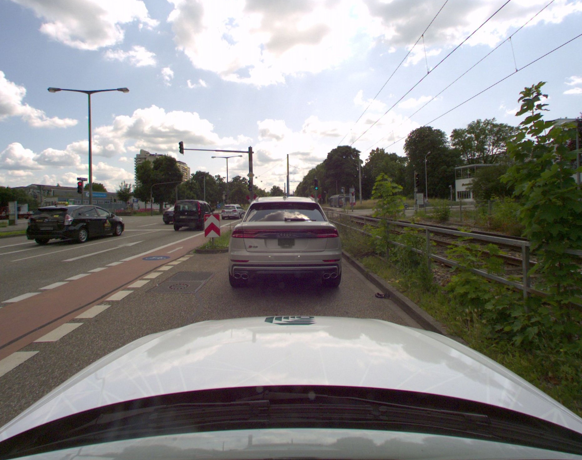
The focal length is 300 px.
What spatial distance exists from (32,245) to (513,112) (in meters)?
15.2

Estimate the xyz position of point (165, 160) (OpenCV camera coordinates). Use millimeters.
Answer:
(-25017, -13838, 58669)

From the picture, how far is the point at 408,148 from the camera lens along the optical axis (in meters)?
70.7

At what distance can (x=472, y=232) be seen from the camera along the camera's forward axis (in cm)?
375

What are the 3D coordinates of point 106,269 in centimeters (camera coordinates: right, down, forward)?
(-436, 89, 716)

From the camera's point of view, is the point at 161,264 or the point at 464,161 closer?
the point at 161,264

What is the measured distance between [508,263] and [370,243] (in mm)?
3173

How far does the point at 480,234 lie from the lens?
3619 mm

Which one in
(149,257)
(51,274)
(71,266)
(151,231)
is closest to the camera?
(51,274)

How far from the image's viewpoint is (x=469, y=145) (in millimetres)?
68583

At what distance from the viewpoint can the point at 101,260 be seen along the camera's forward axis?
8.38 meters

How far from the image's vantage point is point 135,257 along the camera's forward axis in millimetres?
8785

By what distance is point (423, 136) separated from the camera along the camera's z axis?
2722 inches

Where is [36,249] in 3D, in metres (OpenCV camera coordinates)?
(-8.92, 0.66, 10.51)

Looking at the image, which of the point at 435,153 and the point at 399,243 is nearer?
the point at 399,243

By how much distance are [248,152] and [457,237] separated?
19.4 m

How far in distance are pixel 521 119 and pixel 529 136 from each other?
0.63 ft

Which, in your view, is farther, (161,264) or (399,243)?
(161,264)

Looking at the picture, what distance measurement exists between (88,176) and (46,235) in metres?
12.4

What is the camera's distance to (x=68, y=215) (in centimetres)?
1158

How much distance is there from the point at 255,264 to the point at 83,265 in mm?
5545

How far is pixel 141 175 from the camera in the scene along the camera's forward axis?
184 ft

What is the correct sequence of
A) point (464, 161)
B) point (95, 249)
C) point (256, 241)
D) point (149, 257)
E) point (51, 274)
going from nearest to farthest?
point (256, 241), point (51, 274), point (149, 257), point (95, 249), point (464, 161)
